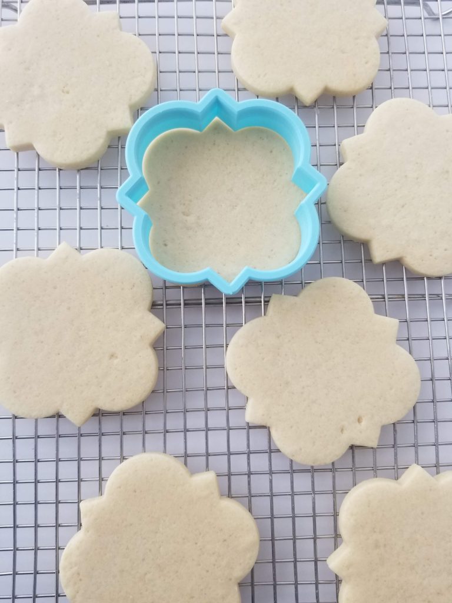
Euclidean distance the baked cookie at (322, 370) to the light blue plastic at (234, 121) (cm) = 12.3
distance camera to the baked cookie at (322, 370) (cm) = 41.6
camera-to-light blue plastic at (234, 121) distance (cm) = 42.2
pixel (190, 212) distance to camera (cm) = 42.6
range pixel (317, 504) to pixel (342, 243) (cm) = 12.5
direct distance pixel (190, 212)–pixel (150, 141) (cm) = 3.8
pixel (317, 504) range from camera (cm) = 42.3
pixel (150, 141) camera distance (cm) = 42.4
